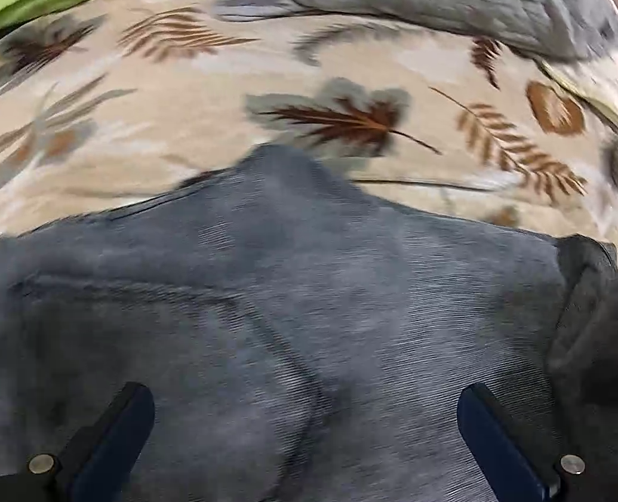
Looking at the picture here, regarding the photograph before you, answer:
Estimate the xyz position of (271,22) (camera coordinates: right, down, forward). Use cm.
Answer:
(-4.3, -27.8, 37.9)

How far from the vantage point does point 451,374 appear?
6.71 inches

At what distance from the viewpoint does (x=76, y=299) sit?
133mm

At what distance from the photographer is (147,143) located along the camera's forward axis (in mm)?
243

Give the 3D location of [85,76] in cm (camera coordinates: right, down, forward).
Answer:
(-21.9, -18.0, 28.6)

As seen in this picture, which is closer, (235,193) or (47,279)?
(47,279)

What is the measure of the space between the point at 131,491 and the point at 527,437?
14.3cm

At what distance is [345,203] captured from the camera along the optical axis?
0.201 metres

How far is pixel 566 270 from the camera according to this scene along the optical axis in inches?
8.47

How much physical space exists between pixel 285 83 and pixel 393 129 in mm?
103

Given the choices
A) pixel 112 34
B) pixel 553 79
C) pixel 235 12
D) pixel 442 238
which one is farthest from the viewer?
pixel 553 79

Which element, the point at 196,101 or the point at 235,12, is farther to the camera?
the point at 235,12

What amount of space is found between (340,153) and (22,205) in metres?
0.230

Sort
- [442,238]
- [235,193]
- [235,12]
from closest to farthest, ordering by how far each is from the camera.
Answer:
1. [235,193]
2. [442,238]
3. [235,12]

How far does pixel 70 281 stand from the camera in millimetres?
134

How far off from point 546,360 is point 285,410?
153 millimetres

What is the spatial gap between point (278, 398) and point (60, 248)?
4.75 inches

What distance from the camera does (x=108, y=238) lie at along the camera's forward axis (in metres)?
0.156

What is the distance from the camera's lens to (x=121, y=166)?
222 mm

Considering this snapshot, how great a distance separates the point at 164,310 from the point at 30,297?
0.207 ft

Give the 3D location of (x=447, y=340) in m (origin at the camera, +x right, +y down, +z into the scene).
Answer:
(0.074, 0.047, 0.181)

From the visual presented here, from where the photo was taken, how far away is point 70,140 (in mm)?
232

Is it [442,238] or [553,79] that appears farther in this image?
[553,79]
